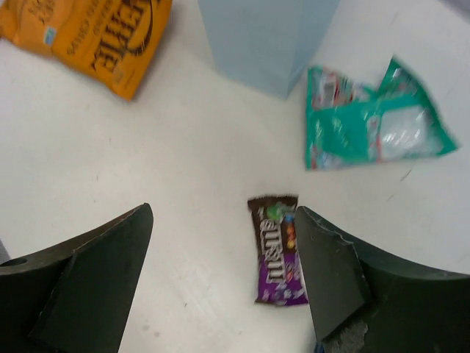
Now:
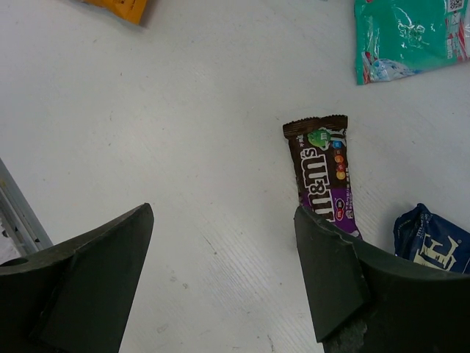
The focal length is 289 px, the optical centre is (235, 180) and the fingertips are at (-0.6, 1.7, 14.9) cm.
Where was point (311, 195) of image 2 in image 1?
[267, 260]
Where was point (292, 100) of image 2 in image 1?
[256, 178]
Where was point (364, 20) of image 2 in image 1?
[312, 122]
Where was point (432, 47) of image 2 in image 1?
[360, 149]
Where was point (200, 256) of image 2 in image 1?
[172, 307]
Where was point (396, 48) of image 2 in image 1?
[335, 146]
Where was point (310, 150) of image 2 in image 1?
[268, 222]
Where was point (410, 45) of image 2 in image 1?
[344, 145]
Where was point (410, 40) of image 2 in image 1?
[344, 142]
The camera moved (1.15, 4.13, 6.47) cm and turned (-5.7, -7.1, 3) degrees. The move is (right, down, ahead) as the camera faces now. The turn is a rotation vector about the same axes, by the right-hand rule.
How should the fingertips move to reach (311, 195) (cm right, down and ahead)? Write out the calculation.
Same point in image 1: (267, 260)
Lens distortion: small
Corrected for the turn = (267, 260) rotated by (5.7, 7.1, -3) degrees = (306, 228)
Disparity in y = 228 − 195 = 33 px
Pixels from centre = 228 − 180 = 48 px
Depth = (focal length × move down − pixels from centre × move ahead) / disparity = (289 × 4.13 − 48 × 6.47) / 33 = (1193.57 − 310.56) / 33 = 883.01 / 33 = 26.8 cm
Right of the camera = (x − centre x) × depth / focal length = (311 − 235) × 26.8 / 289 = 7.0 cm
Down from the camera = (y − centre y) × depth / focal length = (195 − 180) × 26.8 / 289 = 1.4 cm
Offset = (right, down, depth) − fingertips = (7.0, 1.4, 26.8) − (-0.6, 1.7, 14.9) = (7.6, -0.3, 11.9) cm
Between the fingers? no
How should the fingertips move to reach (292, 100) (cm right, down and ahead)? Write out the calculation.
Same point in image 1: (256, 178)
Lens distortion: small
Corrected for the turn = (256, 178) rotated by (5.7, 7.1, -3) degrees = (292, 147)
Disparity in y = 147 − 100 = 47 px
Pixels from centre = 147 − 180 = -33 px
Depth = (focal length × move down − pixels from centre × move ahead) / disparity = (289 × 4.13 − (-33) × 6.47) / 47 = (1193.57 − (-213.51)) / 47 = 1407.08 / 47 = 29.9 cm
Right of the camera = (x − centre x) × depth / focal length = (292 − 235) × 29.9 / 289 = 5.9 cm
Down from the camera = (y − centre y) × depth / focal length = (100 − 180) × 29.9 / 289 = -8.3 cm
Offset = (right, down, depth) − fingertips = (5.9, -8.3, 29.9) − (-0.6, 1.7, 14.9) = (6.5, -10.0, 15.0) cm
Between the fingers? no
